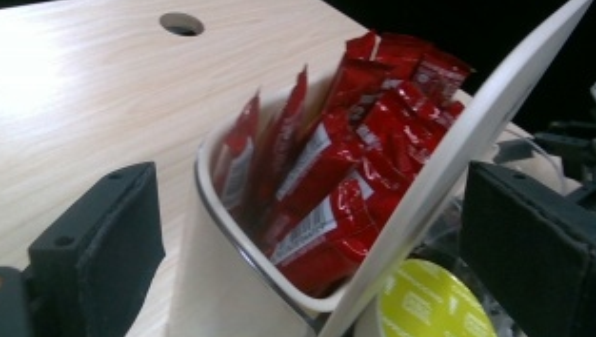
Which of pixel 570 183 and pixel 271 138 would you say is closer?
pixel 271 138

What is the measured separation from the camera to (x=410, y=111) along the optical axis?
179mm

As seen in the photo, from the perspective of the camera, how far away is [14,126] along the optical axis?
11.16 inches

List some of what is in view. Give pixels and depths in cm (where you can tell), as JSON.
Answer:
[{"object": "packets", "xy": [341, 179], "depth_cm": 13.9}, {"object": "tilted white lid", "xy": [475, 132]}]

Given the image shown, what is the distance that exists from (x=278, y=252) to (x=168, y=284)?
0.426 ft

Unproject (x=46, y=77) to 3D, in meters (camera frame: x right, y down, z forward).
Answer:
(-0.209, -0.076, 0.326)

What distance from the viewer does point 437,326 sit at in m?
0.149

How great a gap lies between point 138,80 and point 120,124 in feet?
0.198

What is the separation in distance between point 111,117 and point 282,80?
0.182m

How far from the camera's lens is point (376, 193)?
5.65 inches

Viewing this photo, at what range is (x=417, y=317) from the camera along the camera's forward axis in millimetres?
148

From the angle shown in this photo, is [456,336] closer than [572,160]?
Yes

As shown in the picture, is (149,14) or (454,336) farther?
(149,14)

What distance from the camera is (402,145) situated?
154 millimetres

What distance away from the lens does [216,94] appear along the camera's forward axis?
38.4 cm

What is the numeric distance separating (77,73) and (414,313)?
329mm

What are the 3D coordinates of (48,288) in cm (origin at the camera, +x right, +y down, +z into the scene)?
(-4.0, 1.9, 6.3)

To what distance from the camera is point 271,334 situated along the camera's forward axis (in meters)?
0.132
